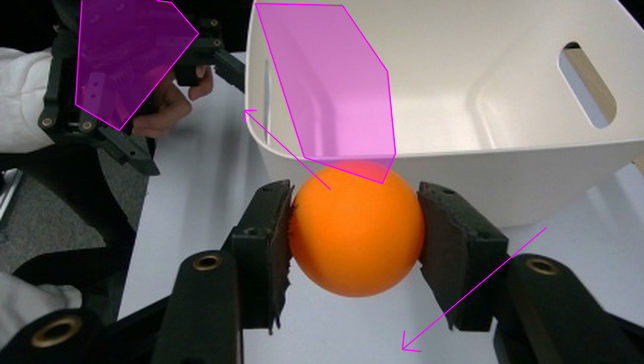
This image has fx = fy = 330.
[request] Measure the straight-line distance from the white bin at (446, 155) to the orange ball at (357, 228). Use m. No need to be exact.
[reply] 0.11
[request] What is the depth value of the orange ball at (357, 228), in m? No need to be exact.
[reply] 0.08
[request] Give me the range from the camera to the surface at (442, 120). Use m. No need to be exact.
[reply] 0.37
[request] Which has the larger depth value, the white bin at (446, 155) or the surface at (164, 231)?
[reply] surface at (164, 231)
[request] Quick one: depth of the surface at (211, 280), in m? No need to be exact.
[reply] 0.06
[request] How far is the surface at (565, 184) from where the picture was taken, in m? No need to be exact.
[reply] 0.22
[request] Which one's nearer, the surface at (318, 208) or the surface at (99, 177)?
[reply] surface at (318, 208)
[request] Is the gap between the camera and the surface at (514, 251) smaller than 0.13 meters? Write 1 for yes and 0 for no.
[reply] 0
